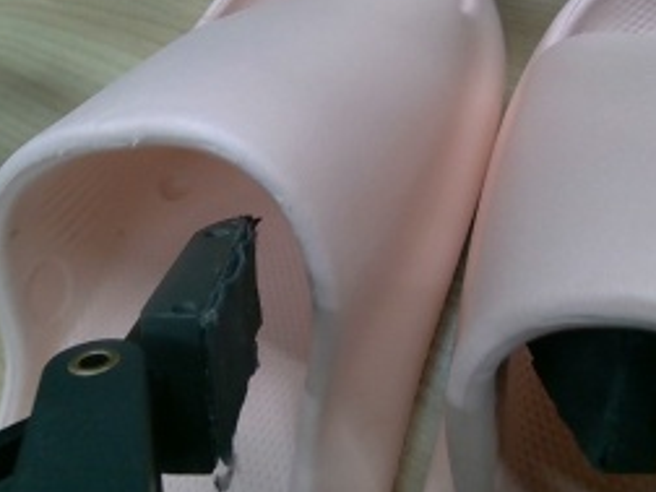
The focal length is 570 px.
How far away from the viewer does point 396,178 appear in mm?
101

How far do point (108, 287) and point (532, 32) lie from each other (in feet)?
0.499

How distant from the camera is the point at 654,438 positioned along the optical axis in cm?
7.2

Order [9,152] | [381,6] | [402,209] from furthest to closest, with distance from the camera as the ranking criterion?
[9,152]
[381,6]
[402,209]

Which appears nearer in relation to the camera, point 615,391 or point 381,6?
point 615,391

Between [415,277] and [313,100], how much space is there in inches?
1.59

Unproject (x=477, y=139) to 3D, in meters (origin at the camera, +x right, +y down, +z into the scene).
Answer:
(0.039, -0.028, 0.144)

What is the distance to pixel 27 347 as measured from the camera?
132 millimetres

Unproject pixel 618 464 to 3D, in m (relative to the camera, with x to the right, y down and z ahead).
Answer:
(0.038, 0.028, 0.073)

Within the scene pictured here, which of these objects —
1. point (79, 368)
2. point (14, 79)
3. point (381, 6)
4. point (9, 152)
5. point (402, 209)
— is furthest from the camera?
point (14, 79)

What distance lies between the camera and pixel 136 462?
0.179 ft

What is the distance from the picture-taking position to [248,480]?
5.47 inches

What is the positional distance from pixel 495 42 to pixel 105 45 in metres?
0.168

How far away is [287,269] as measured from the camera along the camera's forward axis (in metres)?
0.164

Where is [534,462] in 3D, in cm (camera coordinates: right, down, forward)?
(4.1, 4.2, 11.1)

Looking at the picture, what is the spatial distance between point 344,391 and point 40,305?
3.33 inches

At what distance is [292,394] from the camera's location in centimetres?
14.3

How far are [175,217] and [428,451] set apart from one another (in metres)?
0.090

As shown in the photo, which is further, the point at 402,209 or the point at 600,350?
the point at 402,209

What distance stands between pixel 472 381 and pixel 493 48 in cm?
11.3

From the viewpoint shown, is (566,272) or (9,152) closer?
(566,272)

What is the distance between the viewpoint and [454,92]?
13.2 cm

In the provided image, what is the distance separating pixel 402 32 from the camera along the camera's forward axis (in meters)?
0.126
